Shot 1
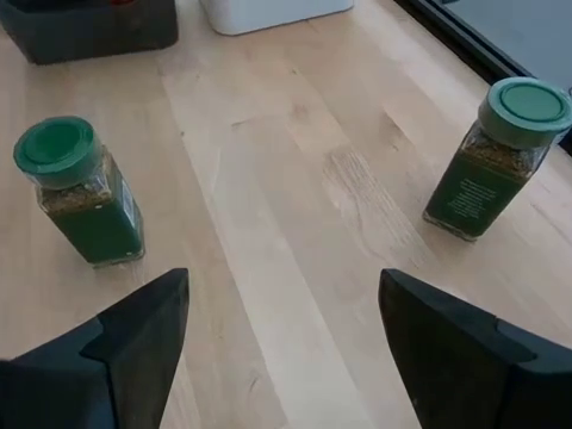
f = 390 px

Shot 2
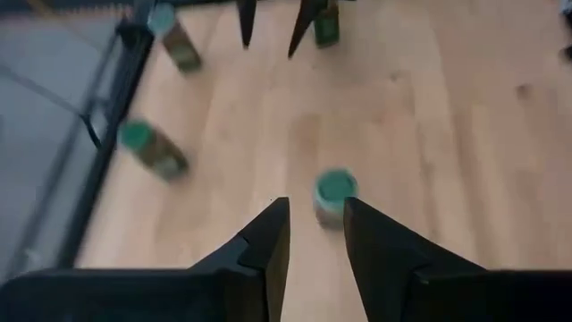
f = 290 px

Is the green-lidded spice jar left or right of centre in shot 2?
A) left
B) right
A) left
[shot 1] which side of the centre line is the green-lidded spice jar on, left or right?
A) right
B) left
A) right
